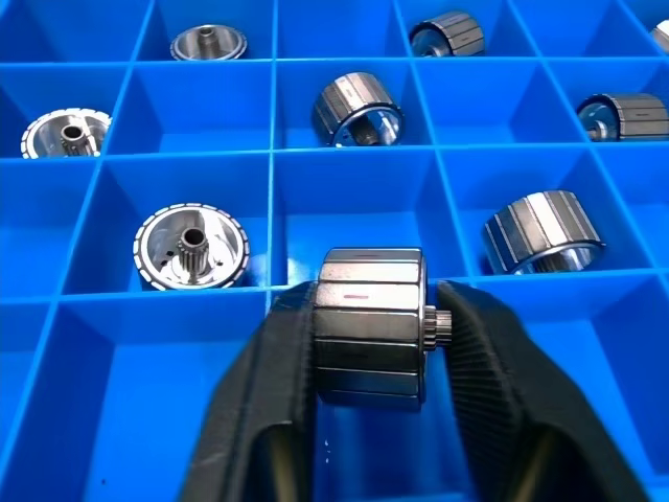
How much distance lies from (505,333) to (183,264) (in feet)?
0.305

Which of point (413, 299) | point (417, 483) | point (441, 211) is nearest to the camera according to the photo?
point (413, 299)

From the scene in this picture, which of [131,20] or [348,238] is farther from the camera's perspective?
[131,20]

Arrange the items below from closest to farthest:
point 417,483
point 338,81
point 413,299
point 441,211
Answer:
point 413,299, point 417,483, point 441,211, point 338,81

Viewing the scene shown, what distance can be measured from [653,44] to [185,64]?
0.193 meters

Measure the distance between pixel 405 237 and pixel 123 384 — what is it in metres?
0.105

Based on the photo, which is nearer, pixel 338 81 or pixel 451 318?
pixel 451 318

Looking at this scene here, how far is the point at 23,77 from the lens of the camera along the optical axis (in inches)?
6.00

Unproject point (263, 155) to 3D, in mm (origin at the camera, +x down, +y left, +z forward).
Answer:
(-31, 21, 132)

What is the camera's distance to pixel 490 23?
18.9 centimetres

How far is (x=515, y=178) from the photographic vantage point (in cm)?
14.9

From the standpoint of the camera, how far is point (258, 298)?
0.109m

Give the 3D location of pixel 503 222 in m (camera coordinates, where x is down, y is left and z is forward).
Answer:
(-0.010, -0.057, 0.134)

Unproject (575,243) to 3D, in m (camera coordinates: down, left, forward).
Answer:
(-0.003, -0.074, 0.124)

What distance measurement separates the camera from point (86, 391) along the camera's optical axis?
11.1cm

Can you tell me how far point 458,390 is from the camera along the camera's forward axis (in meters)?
0.086

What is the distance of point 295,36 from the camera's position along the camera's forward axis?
0.188m

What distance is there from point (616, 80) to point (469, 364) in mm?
163

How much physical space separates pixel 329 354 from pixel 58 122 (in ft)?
0.450

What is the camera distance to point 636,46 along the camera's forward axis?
17.9 cm

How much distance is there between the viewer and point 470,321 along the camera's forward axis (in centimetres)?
7.9

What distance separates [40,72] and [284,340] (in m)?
0.152

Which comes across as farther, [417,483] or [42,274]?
[42,274]
